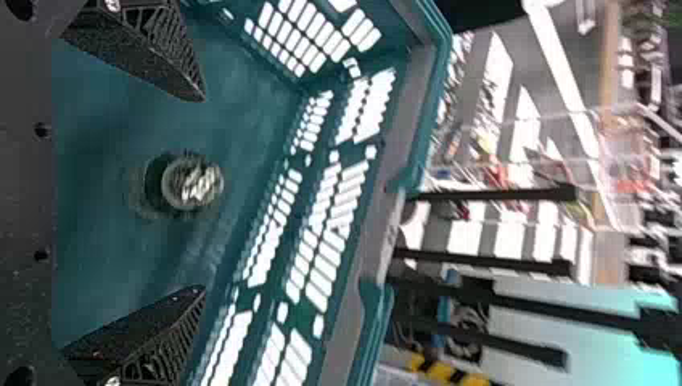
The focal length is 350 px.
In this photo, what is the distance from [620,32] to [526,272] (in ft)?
18.458

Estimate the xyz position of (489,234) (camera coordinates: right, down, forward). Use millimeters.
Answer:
(1169, 347, 2839)

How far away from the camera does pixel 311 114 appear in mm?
466

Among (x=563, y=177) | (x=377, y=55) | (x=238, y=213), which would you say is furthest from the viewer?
(x=563, y=177)

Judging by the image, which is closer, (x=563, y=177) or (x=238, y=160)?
(x=238, y=160)

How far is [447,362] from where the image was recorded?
1.947 metres

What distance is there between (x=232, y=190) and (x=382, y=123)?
212 millimetres

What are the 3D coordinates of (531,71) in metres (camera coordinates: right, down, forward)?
(1.844, -1.194, 3.450)

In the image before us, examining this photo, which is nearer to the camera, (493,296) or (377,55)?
(377,55)

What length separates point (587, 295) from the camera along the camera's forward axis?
65.18 inches

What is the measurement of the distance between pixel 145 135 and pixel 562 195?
1.486 m

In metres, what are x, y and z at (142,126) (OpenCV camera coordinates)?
(-0.218, -0.070, 0.371)

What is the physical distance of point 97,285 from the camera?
1.114 ft

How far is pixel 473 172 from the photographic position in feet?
6.095

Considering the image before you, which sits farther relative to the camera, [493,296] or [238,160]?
[493,296]

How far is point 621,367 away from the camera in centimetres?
148.0

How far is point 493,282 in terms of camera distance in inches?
76.41

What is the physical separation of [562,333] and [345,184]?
1846mm

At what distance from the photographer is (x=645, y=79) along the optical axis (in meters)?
5.562

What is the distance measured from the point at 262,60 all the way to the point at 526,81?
353.5cm

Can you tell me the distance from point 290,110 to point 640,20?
6.469 meters

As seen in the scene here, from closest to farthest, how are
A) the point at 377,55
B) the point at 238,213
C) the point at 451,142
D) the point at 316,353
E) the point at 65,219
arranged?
1. the point at 316,353
2. the point at 65,219
3. the point at 377,55
4. the point at 238,213
5. the point at 451,142

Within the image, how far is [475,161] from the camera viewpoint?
189.9 cm
